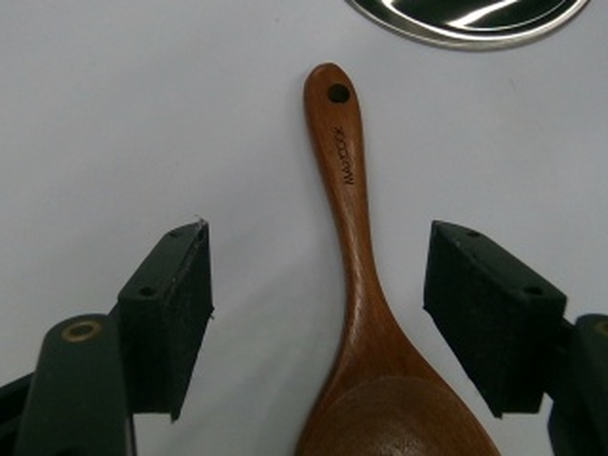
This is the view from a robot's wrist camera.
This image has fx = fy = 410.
The point at (439, 175) is how far from the camera? about 182 mm
how much further is the point at (8, 183) than the point at (447, 413) from the cam about 31 mm
Looking at this photo, what's the depth of the point at (494, 128)? about 190 mm
